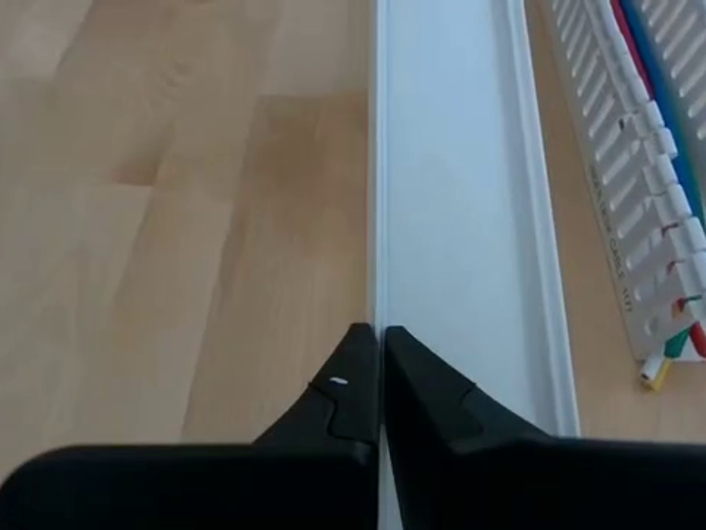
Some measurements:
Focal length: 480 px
Q1. Which lies at a shorter distance from the camera: pixel (441, 31) or pixel (314, 78)?
Options: pixel (441, 31) | pixel (314, 78)
A1. pixel (441, 31)

Q2. Depth to pixel (293, 280), please.
Options: 21.3 cm | 38.4 cm
A2. 21.3 cm

Q3. How far are pixel (314, 78) and pixel (441, 31) from each other?
Options: 6.9 cm | 27.9 cm | 56.0 cm | 13.9 cm
A3. 13.9 cm

Q4. Pixel (362, 92) further away than pixel (419, 72)?
Options: Yes | No
A4. Yes

Q5. Please compute the straight-line distance between pixel (293, 280) and pixel (584, 31).
Options: 19.7 cm | 30.1 cm
A5. 19.7 cm

Q6. What distance separates pixel (584, 31) from the camera?
Options: 14.3 cm | 25.0 cm
A6. 25.0 cm

